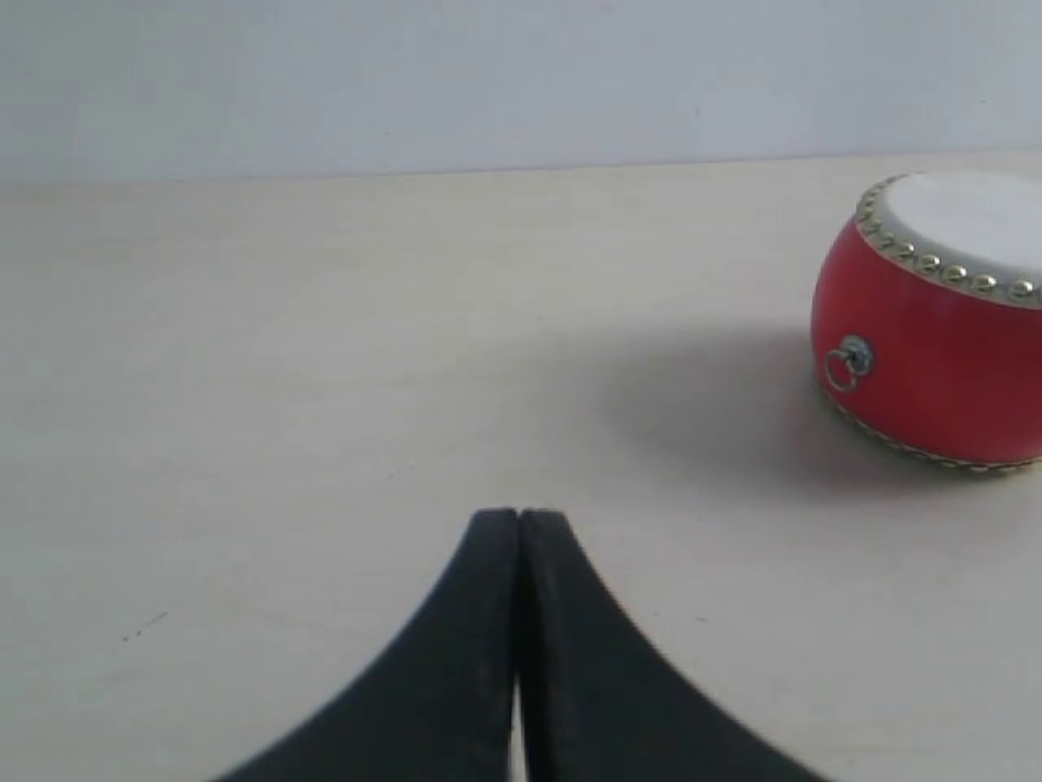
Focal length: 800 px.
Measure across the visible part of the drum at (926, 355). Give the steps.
Physical span ≈ 13.4 cm
Endpoints: (926, 173), (926, 456)
Apparent span = 456 - 173 = 283 px
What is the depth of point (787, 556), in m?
0.33
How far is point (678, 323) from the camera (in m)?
0.47
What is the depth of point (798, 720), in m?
0.27
